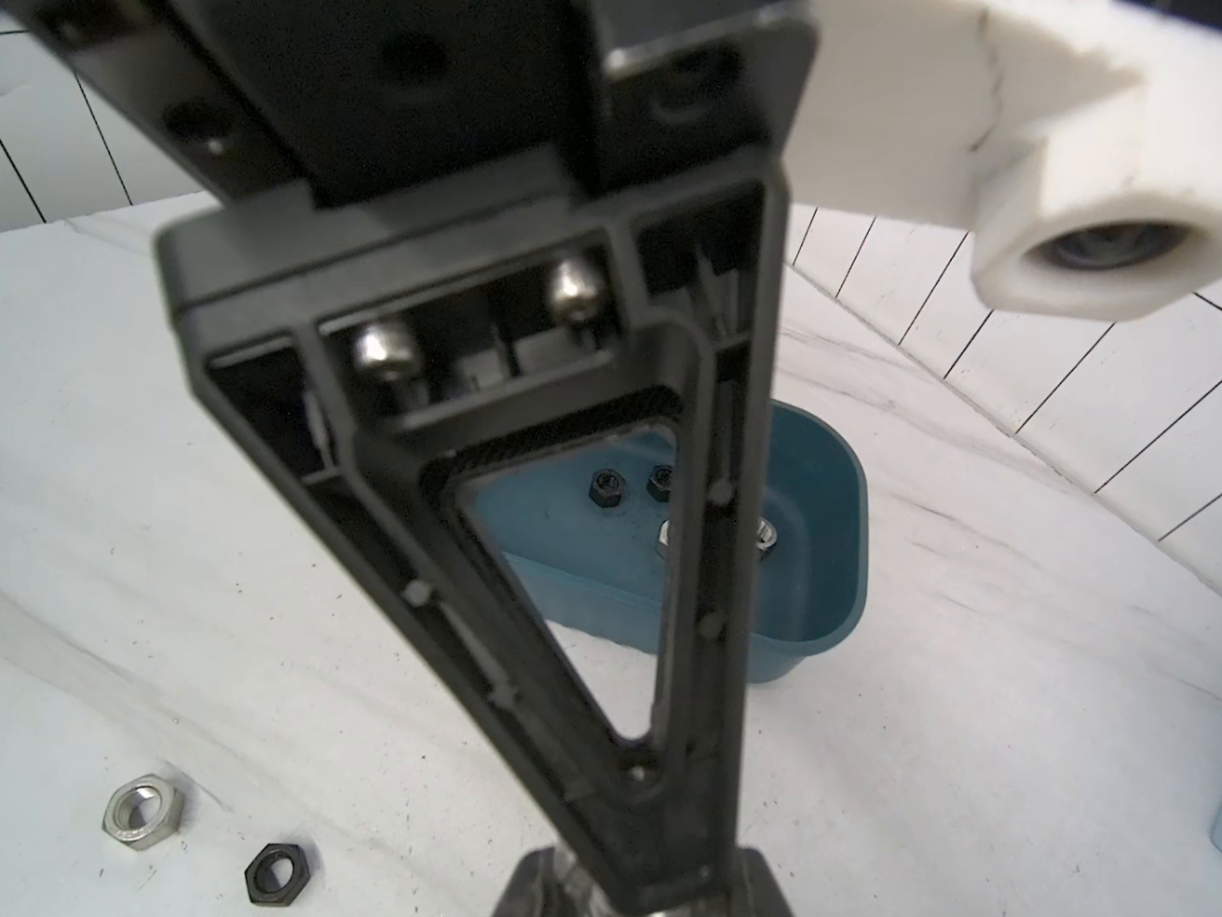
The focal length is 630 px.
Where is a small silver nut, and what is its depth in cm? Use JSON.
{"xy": [141, 820], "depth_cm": 26.3}
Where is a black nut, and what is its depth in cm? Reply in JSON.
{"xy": [271, 894], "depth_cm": 25.1}
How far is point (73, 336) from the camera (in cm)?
40.3
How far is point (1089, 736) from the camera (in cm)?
38.0
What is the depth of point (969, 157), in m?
0.08
